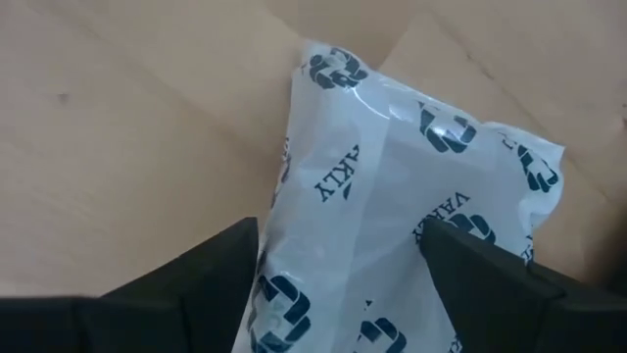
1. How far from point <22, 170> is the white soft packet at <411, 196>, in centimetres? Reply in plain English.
Straight-line distance, the white soft packet at <411, 196> to point <22, 170>: 12.9 cm.
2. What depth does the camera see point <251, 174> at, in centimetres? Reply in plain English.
Point <251, 174> lies at roughly 12.2 cm from the camera.
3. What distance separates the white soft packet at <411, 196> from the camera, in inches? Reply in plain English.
Relative to the camera, the white soft packet at <411, 196> sits at a depth of 3.8 in.
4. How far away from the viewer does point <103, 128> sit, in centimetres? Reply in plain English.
Point <103, 128> is at a depth of 11.0 cm.
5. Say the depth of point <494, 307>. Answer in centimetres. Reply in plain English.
Seen from the camera, point <494, 307> lies at a depth of 7.1 cm.
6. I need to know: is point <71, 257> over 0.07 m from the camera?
Yes
